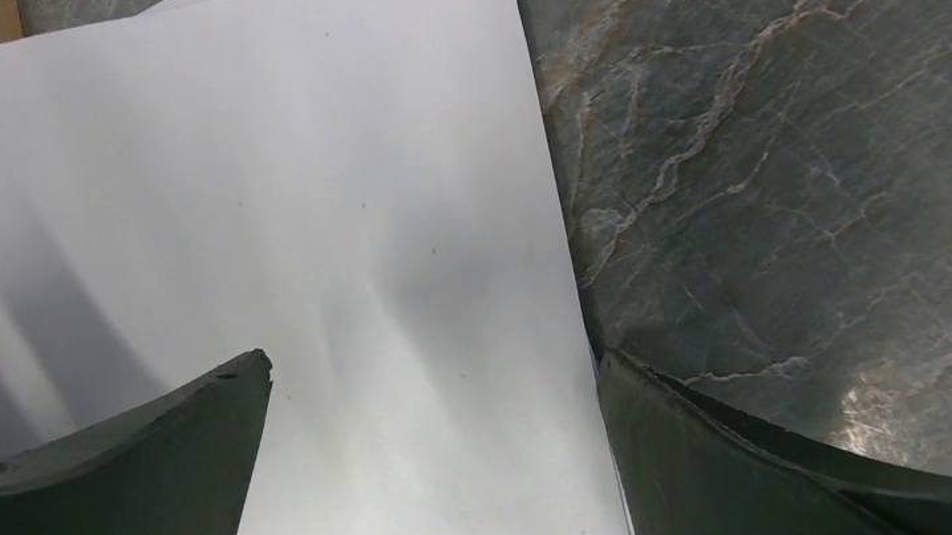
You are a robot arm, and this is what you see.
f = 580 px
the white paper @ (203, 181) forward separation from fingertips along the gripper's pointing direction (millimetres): 82
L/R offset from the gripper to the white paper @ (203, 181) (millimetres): left by 84
